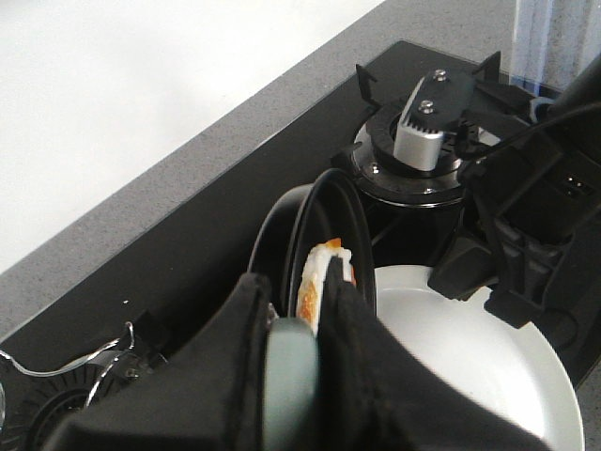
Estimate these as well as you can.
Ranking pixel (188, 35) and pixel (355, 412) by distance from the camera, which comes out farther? pixel (188, 35)
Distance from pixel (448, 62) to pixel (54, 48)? 46.8 cm
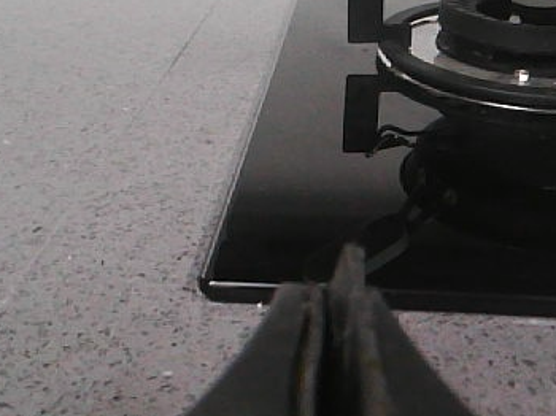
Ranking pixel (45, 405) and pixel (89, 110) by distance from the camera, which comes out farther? pixel (89, 110)
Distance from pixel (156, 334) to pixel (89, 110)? 18.7 cm
